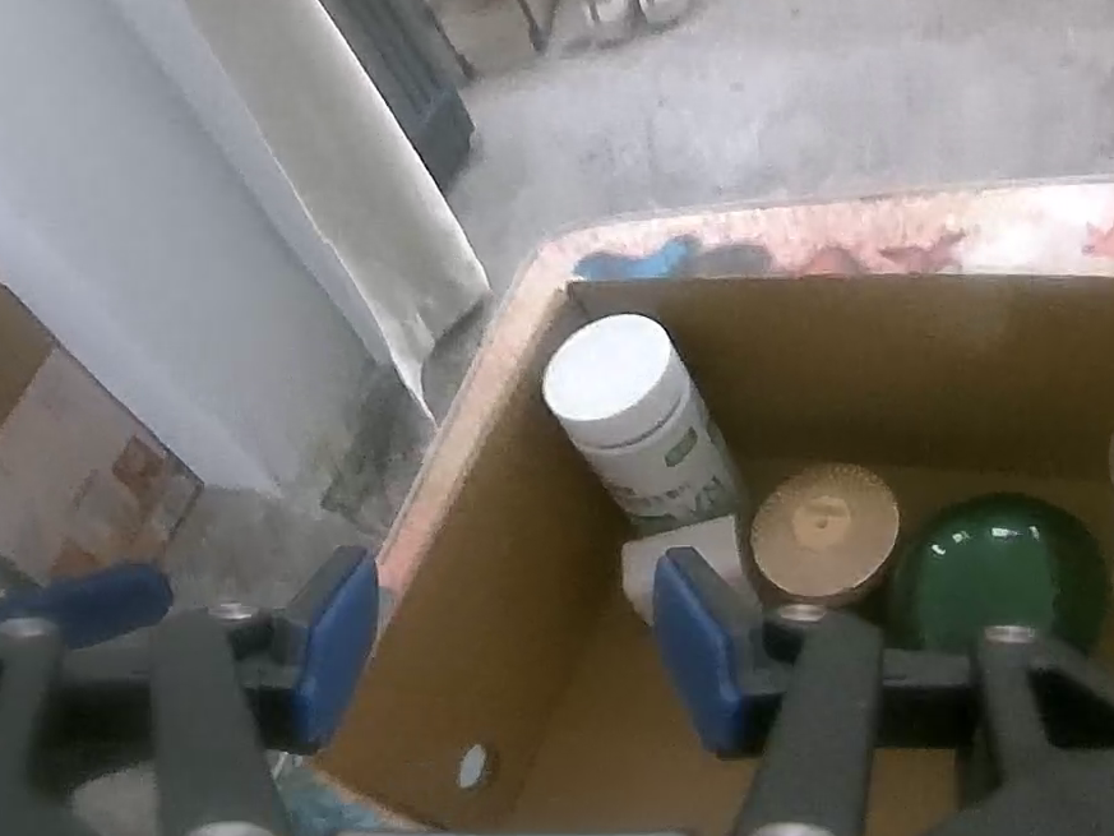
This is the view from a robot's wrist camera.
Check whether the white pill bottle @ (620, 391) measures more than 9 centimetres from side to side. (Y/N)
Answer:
N.
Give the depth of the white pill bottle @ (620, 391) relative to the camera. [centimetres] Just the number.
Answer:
35.3
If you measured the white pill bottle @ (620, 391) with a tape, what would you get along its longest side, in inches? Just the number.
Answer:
3.6
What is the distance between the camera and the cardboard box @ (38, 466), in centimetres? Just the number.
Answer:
125.9
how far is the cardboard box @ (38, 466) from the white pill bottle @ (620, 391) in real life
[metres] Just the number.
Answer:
1.173
